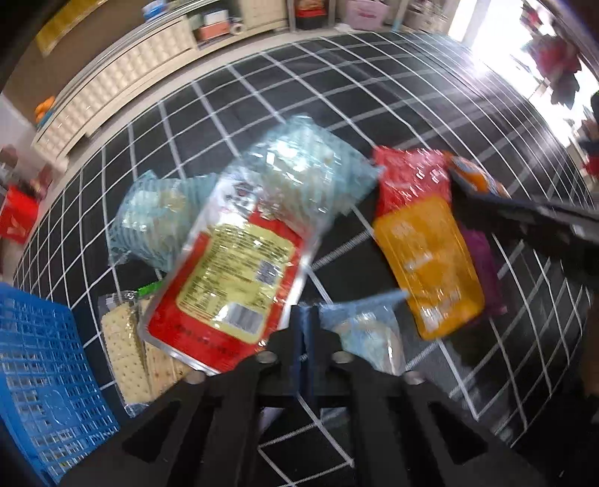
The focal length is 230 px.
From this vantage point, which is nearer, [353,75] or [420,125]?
[420,125]

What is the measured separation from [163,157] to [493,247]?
0.31 meters

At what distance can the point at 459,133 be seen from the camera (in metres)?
0.18

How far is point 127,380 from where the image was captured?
4.16 inches

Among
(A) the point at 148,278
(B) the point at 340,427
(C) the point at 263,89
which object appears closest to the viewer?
(B) the point at 340,427

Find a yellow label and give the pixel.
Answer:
[232, 270]

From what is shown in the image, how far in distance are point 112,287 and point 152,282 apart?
0.05 meters

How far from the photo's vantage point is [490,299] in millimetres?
134

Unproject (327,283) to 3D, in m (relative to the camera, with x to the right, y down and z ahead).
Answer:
(0.015, 0.021, 0.145)

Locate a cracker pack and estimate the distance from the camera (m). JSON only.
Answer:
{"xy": [124, 348], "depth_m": 0.114}

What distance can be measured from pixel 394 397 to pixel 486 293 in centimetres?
14.0

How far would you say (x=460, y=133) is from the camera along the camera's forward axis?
0.577 feet

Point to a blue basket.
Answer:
(41, 375)

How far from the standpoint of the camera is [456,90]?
7.84 inches

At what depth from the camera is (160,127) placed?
18.8 cm

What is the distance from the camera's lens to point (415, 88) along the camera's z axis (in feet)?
0.64

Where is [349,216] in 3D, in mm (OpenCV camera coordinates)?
(32, -24, 158)

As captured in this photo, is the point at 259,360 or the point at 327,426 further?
the point at 327,426

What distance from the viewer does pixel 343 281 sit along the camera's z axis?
0.14 m

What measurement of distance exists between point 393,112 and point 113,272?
297 mm
